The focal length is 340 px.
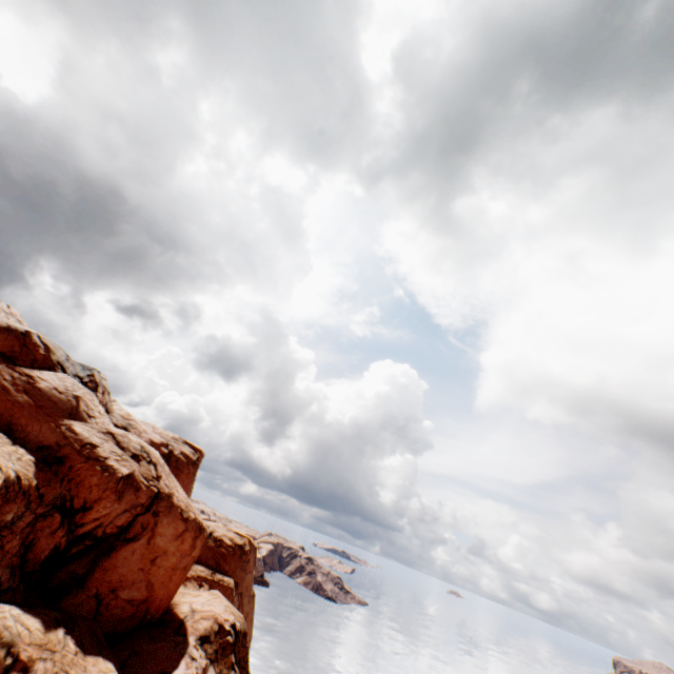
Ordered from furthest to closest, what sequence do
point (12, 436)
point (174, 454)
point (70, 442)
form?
1. point (174, 454)
2. point (70, 442)
3. point (12, 436)

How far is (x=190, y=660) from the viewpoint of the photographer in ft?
79.2

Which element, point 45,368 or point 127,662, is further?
point 45,368

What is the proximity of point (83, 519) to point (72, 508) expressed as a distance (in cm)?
114

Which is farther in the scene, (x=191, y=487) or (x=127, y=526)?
(x=191, y=487)

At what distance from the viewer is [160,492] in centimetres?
2861

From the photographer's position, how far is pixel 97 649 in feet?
62.7

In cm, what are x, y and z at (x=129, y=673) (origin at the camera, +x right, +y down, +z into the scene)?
(-1399, 2264, 2267)

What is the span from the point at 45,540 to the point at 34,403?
30.1ft

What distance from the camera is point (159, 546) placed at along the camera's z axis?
2788cm

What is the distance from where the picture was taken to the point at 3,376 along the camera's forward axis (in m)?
23.5

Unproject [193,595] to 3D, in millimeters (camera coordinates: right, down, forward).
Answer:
(-14090, 25341, 33031)

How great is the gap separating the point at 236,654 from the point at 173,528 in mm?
12362

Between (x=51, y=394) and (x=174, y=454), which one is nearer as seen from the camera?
(x=51, y=394)

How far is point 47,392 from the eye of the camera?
25.4 m

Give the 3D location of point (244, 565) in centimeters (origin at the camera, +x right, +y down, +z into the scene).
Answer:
(-1326, 3281, 4850)

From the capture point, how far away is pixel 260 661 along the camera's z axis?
6116 centimetres

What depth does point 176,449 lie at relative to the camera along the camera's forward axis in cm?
3812

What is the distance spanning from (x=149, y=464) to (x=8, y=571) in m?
11.1

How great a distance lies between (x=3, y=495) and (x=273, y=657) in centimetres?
7035

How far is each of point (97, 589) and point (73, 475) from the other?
8855 millimetres

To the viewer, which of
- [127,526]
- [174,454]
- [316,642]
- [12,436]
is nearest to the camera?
[12,436]

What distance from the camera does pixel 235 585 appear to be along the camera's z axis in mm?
45250
